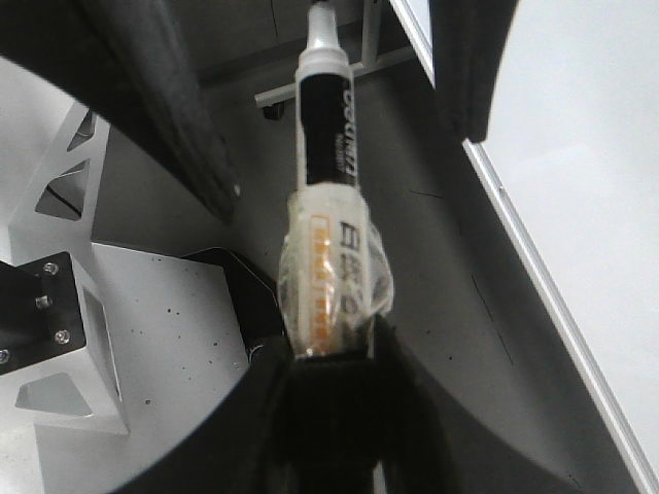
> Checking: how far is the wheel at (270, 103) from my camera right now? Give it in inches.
The depth is 49.1 inches.
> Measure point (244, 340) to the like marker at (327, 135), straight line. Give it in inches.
Looks like 32.6 inches.
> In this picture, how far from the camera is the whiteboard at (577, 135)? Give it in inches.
Looks like 15.5 inches.
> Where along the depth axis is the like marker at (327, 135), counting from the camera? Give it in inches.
I'd say 4.8 inches.
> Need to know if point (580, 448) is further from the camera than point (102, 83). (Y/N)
Y.
